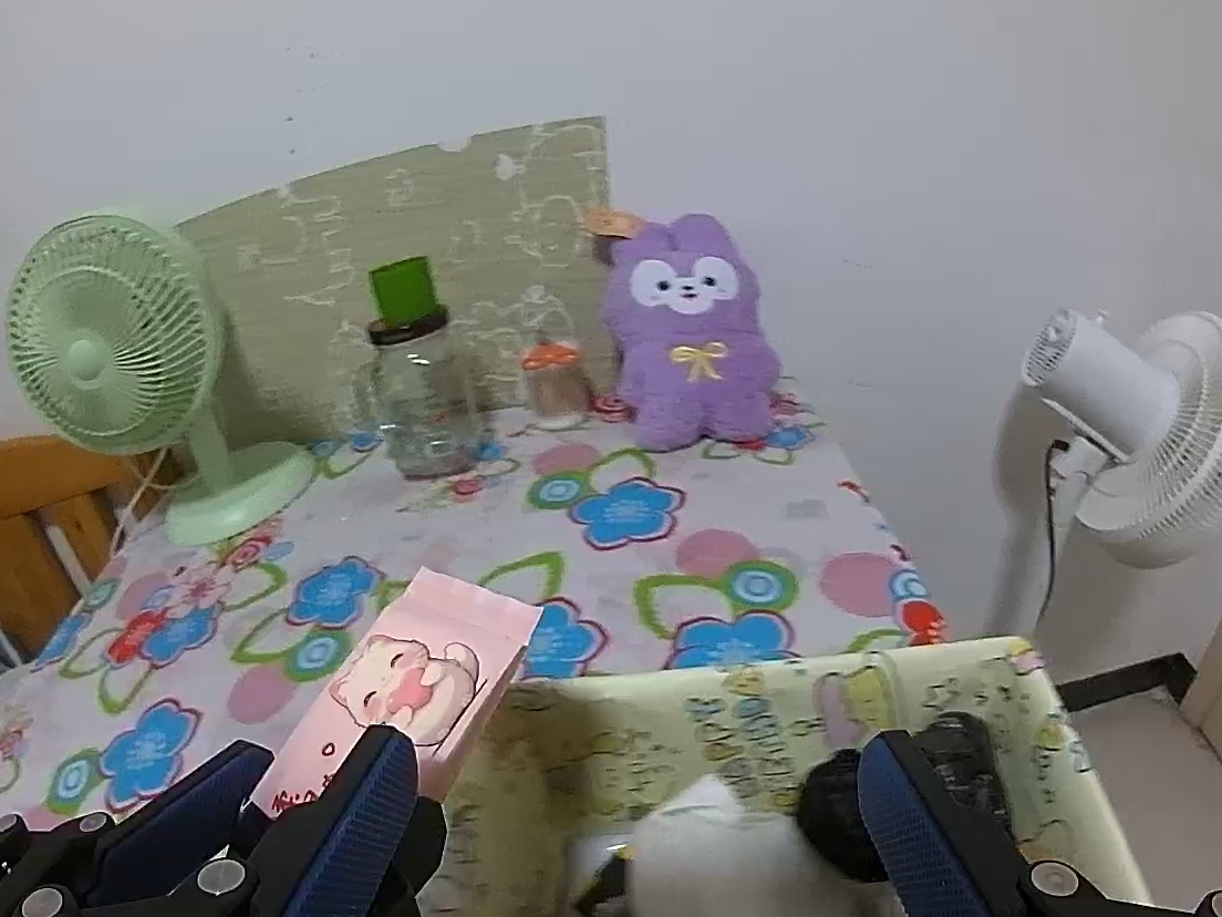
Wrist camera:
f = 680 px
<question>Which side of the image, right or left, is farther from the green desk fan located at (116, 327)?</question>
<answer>right</answer>
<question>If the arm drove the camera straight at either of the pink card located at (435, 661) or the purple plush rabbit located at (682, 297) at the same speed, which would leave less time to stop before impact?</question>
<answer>the pink card</answer>
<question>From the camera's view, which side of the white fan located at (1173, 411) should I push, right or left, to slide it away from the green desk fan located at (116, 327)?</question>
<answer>left</answer>
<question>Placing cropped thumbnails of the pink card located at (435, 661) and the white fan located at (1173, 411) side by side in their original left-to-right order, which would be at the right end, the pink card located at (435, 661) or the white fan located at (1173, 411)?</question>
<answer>the white fan</answer>
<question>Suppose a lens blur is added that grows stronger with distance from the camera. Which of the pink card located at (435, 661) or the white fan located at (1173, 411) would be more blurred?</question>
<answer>the white fan</answer>
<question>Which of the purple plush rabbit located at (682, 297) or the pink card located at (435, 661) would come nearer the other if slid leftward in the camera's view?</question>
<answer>the purple plush rabbit</answer>
